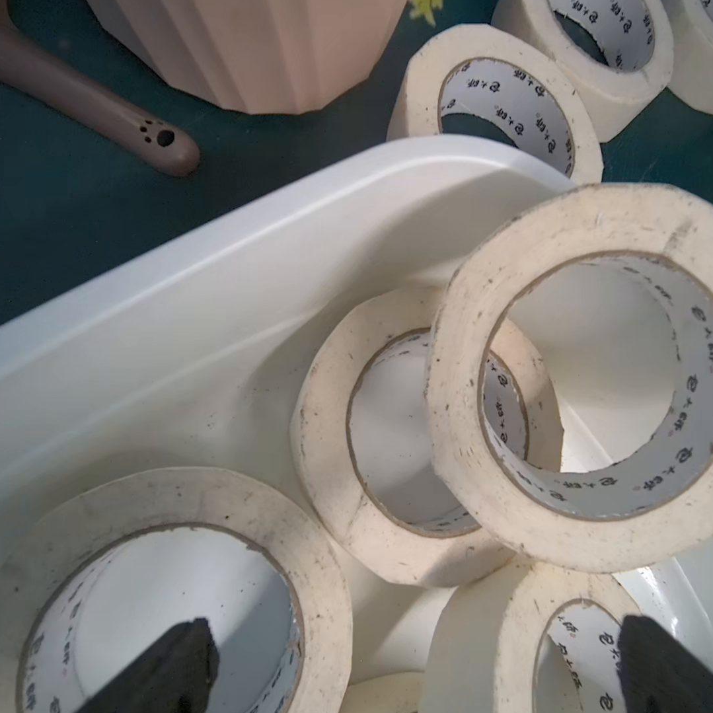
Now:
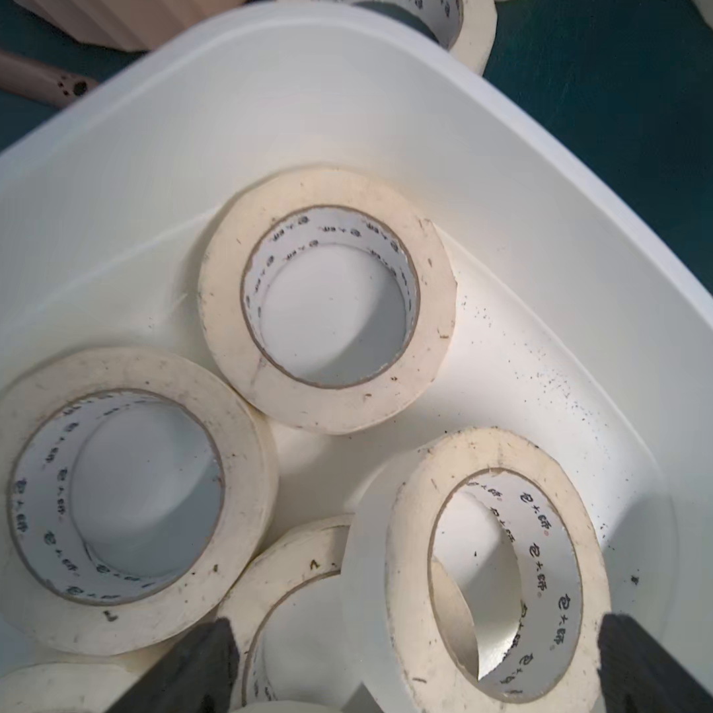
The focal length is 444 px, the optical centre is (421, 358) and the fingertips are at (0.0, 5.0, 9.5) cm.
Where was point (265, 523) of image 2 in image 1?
[340, 704]
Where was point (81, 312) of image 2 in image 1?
[147, 413]
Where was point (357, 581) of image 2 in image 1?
out of view
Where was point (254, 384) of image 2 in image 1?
[351, 527]
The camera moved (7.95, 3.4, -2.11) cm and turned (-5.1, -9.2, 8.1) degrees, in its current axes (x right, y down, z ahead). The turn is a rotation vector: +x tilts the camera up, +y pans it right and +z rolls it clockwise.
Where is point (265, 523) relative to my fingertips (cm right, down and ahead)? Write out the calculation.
Same point in image 1: (340, 704)
Lens distortion: small
With the camera's turn undone = (340, 704) rotated by (5.1, 9.2, -8.1) degrees = (458, 645)
Disparity in x = 458 - 265 = 193 px
Pixels from centre = 458 - 421 = 37 px
Depth = (focal length · move right - pixels from centre · move ahead) / disparity = (444 · 7.95 - 37 · (-2.11)) / 193 = (3529.8 - (-78.07)) / 193 = 3607.87 / 193 = 18.7 cm
Right of the camera ≈ -6.6 cm
Down from the camera ≈ 6.5 cm
From the fingertips = (right, down, depth) - fingertips = (-6.6, 6.5, 18.7) - (0.0, 5.0, 9.5) = (-6.6, 1.5, 9.2) cm
Between the fingers? no
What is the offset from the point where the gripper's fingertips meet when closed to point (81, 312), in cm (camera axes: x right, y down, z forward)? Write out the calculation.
Same point in image 1: (147, 413)
Lens distortion: small
With the camera's turn undone = (147, 413) rotated by (5.1, 9.2, -8.1) degrees = (246, 400)
Disparity in x = 246 - 81 = 165 px
Pixels from centre = 246 - 421 = -175 px
Depth = (focal length · move right - pixels from centre · move ahead) / disparity = (444 · 7.95 - (-175) · (-2.11)) / 165 = (3529.8 - 369.25) / 165 = 3160.55 / 165 = 19.2 cm
Right of the camera = (x - centre x) · depth / focal length = (81 - 421) · 19.2 / 444 = -14.7 cm
Down from the camera = (y - centre y) · depth / focal length = (312 - 358) · 19.2 / 444 = -2.0 cm
From the fingertips = (right, down, depth) - fingertips = (-14.7, -2.0, 19.2) - (0.0, 5.0, 9.5) = (-14.7, -7.0, 9.7) cm
Between the fingers? no
